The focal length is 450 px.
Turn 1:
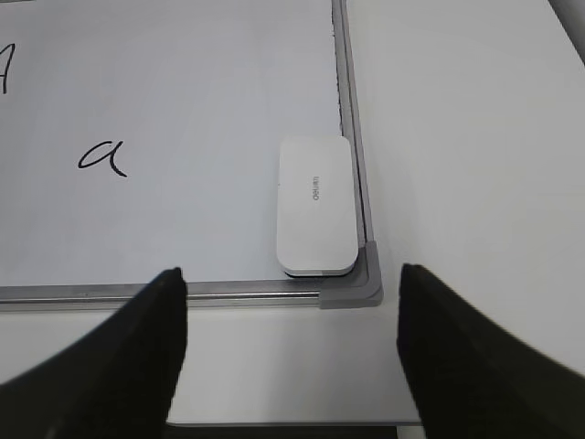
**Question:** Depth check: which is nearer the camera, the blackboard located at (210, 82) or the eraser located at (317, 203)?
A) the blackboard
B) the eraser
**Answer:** B)

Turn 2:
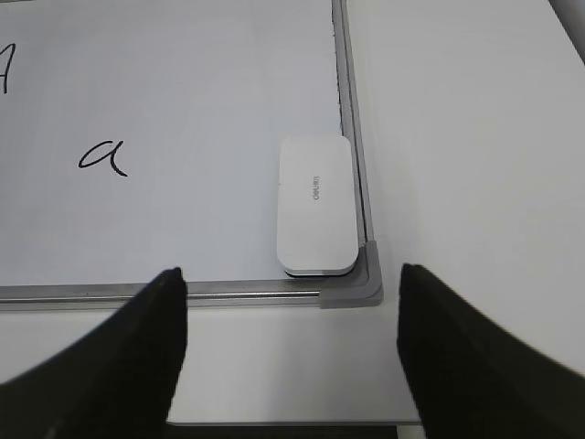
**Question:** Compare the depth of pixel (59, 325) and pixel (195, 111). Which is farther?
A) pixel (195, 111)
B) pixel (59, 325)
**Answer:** A)

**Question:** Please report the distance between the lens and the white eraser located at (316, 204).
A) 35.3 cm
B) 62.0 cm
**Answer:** A)

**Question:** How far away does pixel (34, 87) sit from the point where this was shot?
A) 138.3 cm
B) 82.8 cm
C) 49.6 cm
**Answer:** C)

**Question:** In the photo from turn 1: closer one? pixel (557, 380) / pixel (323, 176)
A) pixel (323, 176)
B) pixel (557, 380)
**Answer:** B)

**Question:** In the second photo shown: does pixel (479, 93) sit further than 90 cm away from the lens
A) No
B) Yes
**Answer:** A)

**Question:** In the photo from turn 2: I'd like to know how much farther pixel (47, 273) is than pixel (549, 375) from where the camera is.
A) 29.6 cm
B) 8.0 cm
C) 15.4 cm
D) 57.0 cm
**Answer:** A)

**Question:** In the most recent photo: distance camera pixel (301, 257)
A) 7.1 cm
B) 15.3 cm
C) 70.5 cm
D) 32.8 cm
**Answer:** D)

